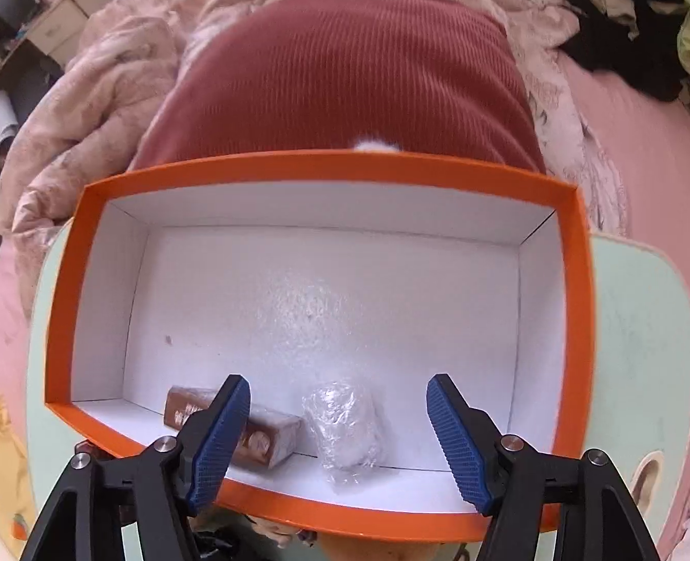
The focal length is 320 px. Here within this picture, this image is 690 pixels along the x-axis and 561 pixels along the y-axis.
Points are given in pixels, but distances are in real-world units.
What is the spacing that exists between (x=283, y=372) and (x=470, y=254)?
0.105 metres

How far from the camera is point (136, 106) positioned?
0.318 metres

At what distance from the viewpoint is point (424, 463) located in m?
0.124

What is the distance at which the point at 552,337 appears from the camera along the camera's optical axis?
10.0 cm

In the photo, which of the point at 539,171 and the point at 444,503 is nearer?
the point at 444,503

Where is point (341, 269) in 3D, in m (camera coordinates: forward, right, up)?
(0.150, -0.002, 0.005)

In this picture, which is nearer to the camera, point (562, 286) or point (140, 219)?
point (562, 286)

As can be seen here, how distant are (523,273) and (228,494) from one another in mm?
154

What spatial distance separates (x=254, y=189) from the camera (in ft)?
0.421

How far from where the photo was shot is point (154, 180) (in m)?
0.124

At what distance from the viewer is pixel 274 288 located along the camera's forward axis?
0.502 ft

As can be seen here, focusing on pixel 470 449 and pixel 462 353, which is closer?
pixel 470 449

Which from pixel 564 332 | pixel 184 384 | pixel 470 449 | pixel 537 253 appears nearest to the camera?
pixel 470 449

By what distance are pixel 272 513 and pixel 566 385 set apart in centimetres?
10.8

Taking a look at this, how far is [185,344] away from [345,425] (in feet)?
0.322

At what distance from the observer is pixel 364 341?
0.140 m

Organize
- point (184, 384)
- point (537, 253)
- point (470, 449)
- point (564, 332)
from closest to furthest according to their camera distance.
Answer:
point (470, 449)
point (564, 332)
point (537, 253)
point (184, 384)

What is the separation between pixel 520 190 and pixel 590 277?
0.132ft

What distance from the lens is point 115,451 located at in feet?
0.301

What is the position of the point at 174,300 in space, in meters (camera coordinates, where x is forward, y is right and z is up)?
(0.163, -0.097, -0.010)

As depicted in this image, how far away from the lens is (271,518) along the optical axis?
0.079 meters

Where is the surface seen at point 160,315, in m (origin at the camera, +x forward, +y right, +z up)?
(0.163, -0.108, -0.019)

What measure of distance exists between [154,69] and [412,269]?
0.457 meters
